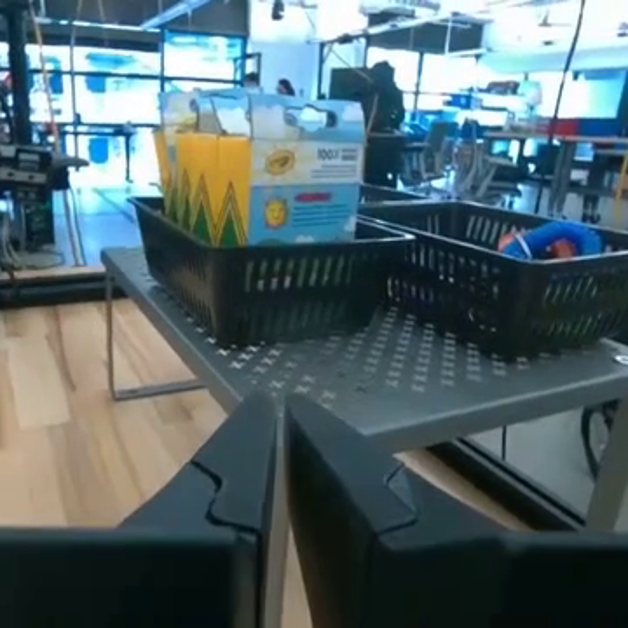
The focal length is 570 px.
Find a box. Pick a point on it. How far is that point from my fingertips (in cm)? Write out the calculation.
Where the fingertips would meet: at (287, 414), depth ~ 10.9 cm
Box: at (269, 154), depth ~ 25.3 cm
Ahead = object depth - fingertip depth = 25.3 - 10.9 = 14.4 cm
Right of the fingertips ~ 0.6 cm
Down from the fingertips ~ -9.2 cm
Straight-line distance = sqrt(ahead**2 + right**2 + down**2) = sqrt(14.4**2 + 0.6**2 + (-9.2)**2) = 17.1 cm
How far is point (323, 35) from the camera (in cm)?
357.5
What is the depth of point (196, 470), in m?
0.072
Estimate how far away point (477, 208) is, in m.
0.386
